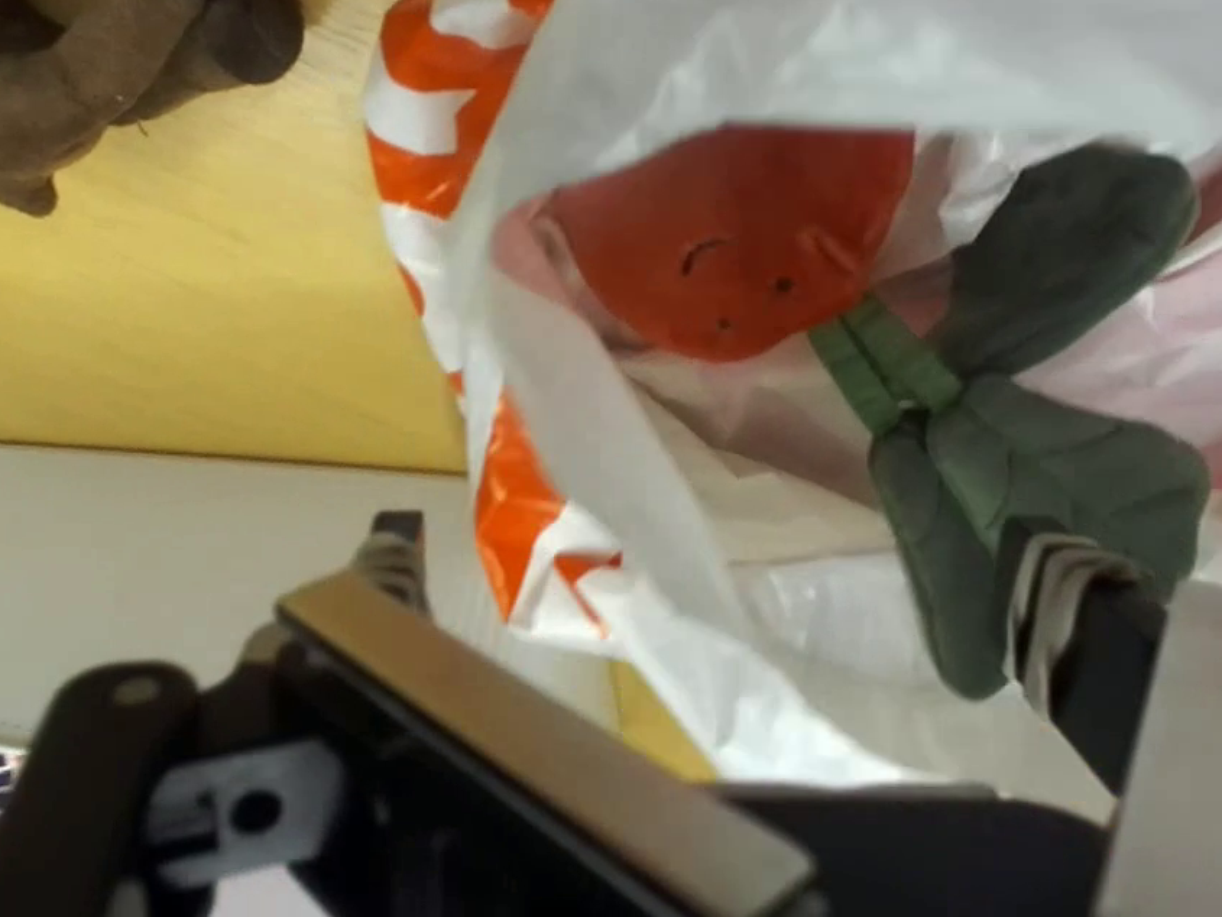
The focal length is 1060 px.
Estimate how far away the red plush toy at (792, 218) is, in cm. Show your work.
True size ≈ 7.1 cm
Edge pixels: (598, 297), (909, 171)
Size in pixels = √((909 - 598)² + (297 - 171)²) = 336 px
Distance = focal length · true size / size in pixels = 1060 · 7.1 / 336 = 22.4 cm
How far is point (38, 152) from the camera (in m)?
0.320
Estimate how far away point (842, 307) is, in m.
0.235
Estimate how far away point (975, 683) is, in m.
0.267
